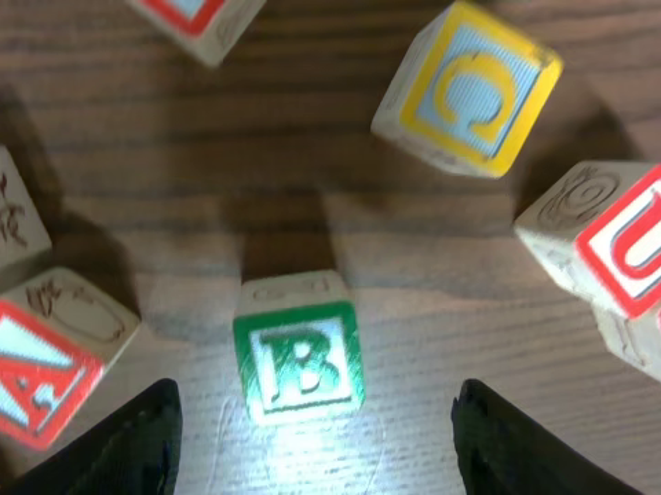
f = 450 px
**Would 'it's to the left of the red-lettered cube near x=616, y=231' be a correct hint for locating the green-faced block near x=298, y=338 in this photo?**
yes

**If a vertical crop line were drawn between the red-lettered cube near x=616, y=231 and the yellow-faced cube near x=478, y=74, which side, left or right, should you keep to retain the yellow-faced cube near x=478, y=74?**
left

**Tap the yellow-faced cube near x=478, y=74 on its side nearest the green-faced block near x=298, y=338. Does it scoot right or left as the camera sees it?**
right

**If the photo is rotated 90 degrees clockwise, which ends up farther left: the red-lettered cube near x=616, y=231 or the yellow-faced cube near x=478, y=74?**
the red-lettered cube

